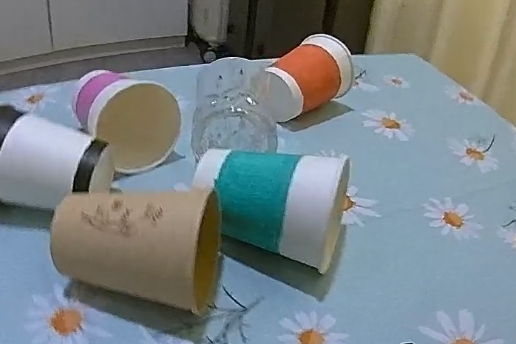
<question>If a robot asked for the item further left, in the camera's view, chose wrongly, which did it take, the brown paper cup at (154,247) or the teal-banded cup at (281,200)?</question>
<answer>The teal-banded cup</answer>
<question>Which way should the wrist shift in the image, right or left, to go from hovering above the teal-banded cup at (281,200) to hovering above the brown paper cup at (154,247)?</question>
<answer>Left</answer>
